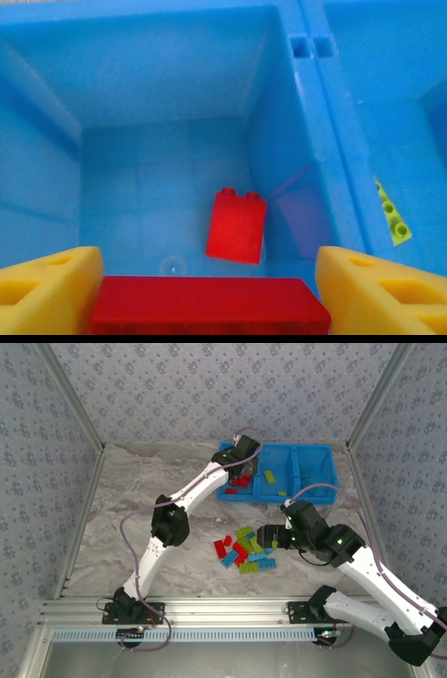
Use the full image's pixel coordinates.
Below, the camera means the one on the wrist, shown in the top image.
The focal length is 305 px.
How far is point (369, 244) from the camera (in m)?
0.106
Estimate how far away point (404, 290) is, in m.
0.070
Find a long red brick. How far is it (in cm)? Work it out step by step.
Pixel: (208, 306)
Edge pixels: (94, 305), (322, 305)
Size in the image = 322 - 94 = 228 px
Real size ≈ 5.9 cm
Depth = focal length · real size / size in the image = 305 · 5.9 / 228 = 7.9 cm
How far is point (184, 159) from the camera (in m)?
0.227
